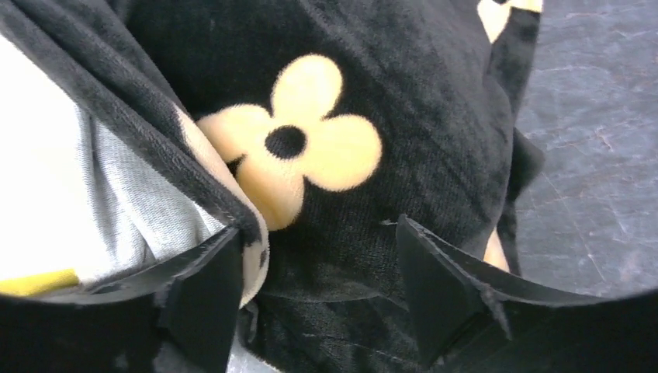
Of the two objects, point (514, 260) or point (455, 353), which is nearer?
point (455, 353)

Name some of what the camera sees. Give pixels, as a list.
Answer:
- pillowcase (403, 116)

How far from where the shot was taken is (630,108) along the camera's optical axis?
27.7 cm

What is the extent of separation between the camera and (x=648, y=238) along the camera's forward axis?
0.822 ft

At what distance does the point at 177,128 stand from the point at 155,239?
52 millimetres

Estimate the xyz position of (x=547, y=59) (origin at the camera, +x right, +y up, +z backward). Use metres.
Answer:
(0.195, 0.114, -0.295)

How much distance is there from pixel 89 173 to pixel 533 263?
0.294m

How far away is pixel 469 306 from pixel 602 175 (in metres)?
0.273

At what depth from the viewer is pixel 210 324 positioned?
0.311ft

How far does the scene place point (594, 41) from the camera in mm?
295

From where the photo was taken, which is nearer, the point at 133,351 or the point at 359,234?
the point at 133,351

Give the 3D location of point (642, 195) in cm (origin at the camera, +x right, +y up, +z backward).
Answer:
(24.5, -0.6, -25.9)

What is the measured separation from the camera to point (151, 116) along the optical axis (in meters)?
0.145

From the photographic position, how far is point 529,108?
0.285 metres

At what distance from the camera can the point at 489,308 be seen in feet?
0.209

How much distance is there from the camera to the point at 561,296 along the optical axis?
2.64 inches

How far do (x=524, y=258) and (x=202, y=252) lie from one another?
246 millimetres
